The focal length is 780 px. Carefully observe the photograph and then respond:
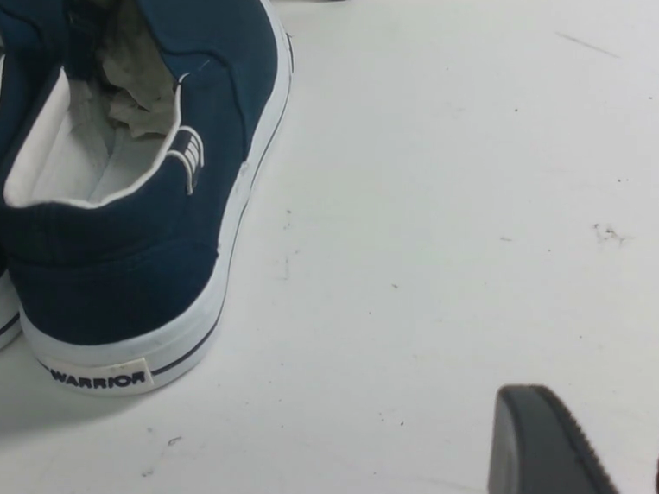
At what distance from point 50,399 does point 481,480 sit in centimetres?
16.1

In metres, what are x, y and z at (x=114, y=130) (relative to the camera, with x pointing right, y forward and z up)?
(-0.100, 0.360, 0.054)

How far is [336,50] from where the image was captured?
453mm

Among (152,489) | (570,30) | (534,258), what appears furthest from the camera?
(570,30)

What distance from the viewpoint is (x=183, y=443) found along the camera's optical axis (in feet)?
0.907

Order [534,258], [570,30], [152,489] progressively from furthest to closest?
[570,30], [534,258], [152,489]

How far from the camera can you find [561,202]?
34.9 cm

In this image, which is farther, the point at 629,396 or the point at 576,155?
the point at 576,155

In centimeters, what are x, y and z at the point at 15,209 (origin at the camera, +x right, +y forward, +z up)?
(-10.3, 25.2, 1.2)

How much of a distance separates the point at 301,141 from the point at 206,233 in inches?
4.93

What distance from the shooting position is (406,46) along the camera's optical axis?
1.475 ft

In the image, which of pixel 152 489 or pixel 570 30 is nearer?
pixel 152 489

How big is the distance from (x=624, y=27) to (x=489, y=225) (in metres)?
0.179

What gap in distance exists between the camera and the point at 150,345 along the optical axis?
275 millimetres

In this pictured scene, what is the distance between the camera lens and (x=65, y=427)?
28.5cm

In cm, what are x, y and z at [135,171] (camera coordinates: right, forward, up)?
(-8.9, 35.5, 3.5)

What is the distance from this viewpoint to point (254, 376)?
29.5 centimetres

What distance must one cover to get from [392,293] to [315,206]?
6.3 centimetres

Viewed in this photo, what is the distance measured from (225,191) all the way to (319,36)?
19.2 cm

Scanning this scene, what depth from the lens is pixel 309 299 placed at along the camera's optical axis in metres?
0.319

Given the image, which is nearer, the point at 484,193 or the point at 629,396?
the point at 629,396

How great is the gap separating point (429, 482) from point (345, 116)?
8.15 inches

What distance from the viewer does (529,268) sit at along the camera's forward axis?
1.064 feet
